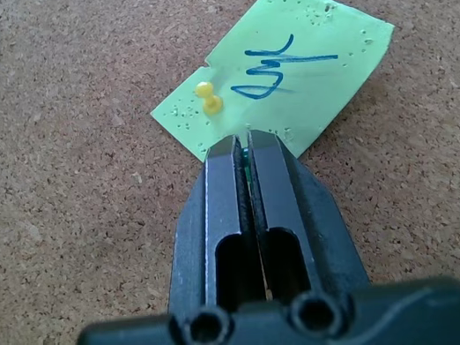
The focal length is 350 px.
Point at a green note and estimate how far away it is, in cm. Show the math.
Pixel: (295, 58)
Edge pixels: (202, 160), (344, 6)
Apparent span = √((344 - 202)² + (160 - 6)²) = 209 px
Actual span ≈ 7.8 cm
Depth = focal length × actual span / apparent span = 350 × 7.8 / 209 = 13.1 cm
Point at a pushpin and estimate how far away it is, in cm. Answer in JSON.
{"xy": [205, 89], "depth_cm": 12.3}
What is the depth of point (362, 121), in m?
0.119
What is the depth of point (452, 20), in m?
0.128
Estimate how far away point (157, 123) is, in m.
0.133
